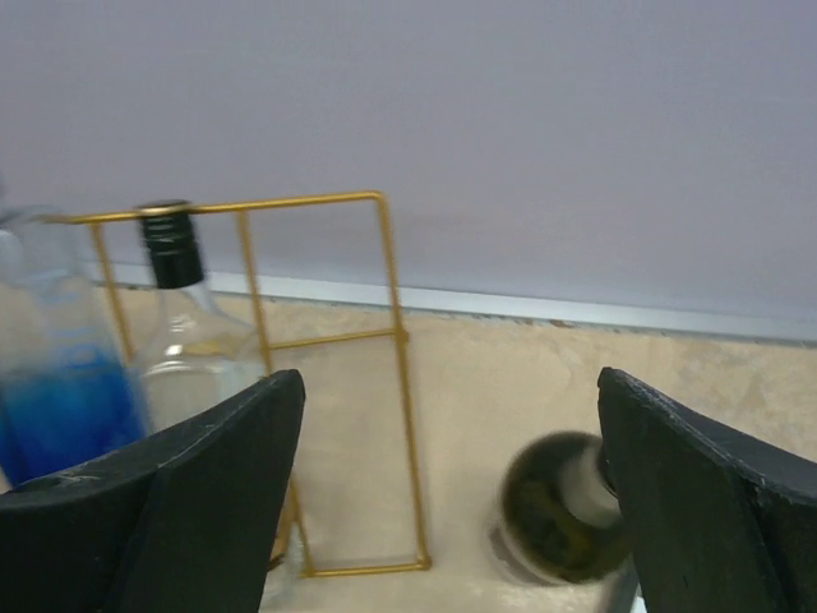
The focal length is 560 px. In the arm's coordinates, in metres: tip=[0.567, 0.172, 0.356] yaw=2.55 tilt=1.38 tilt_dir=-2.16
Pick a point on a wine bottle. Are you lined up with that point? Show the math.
Wine bottle: pixel (557, 543)
Going straight down, the gripper lands at: (449, 579)
Offset right in the picture ≈ 0.051 m
Offset up in the picture ≈ -0.009 m, after correcting for the viewing angle (in raw pixels, the point is above the landing spot)
Picture right, in the arm's axes = (cos(yaw), sin(yaw)) = (cos(2.55), sin(2.55)) = (-0.830, 0.558)
Picture up, in the arm's axes = (-sin(yaw), cos(yaw)) = (-0.558, -0.830)
Move = offset right × picture right + offset up × picture up = 0.051 × (-0.830, 0.558) + (-0.009) × (-0.558, -0.830) = (-0.037, 0.036) m
Target = tip + move = (0.567, 0.172) + (-0.037, 0.036) = (0.530, 0.208) m
Length of the move = √((-0.037)² + 0.036²) = 0.052 m
Lined up (within 0.02 m)? 0.052 ≥ 0.02, so no
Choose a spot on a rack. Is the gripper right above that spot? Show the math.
Rack: pixel (91, 222)
Going straight down, the gripper lands at: (449, 579)
Offset right in the picture ≈ -0.211 m
Offset up in the picture ≈ 0.160 m
Picture right, in the arm's axes = (cos(yaw), sin(yaw)) = (cos(2.55), sin(2.55)) = (-0.830, 0.558)
Picture up, in the arm's axes = (-sin(yaw), cos(yaw)) = (-0.558, -0.830)
Move = offset right × picture right + offset up × picture up = -0.211 × (-0.830, 0.558) + 0.160 × (-0.558, -0.830) = (0.086, -0.251) m
Target = tip + move = (0.567, 0.172) + (0.086, -0.251) = (0.653, -0.079) m
Length of the move = √(0.086² + (-0.251)²) = 0.265 m
Lined up (within 0.02 m)? 0.265 ≥ 0.02, so no
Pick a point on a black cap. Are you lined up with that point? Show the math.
Black cap: pixel (166, 226)
Going straight down, the gripper lands at: (449, 579)
Offset right in the picture ≈ -0.154 m
Offset up in the picture ≈ 0.143 m
Picture right, in the arm's axes = (cos(yaw), sin(yaw)) = (cos(2.55), sin(2.55)) = (-0.830, 0.558)
Picture up, in the arm's axes = (-sin(yaw), cos(yaw)) = (-0.558, -0.830)
Move = offset right × picture right + offset up × picture up = -0.154 × (-0.830, 0.558) + 0.143 × (-0.558, -0.830) = (0.048, -0.205) m
Target = tip + move = (0.567, 0.172) + (0.048, -0.205) = (0.615, -0.033) m
Length of the move = √(0.048² + (-0.205)²) = 0.211 m
Lined up (within 0.02 m)? 0.211 ≥ 0.02, so no
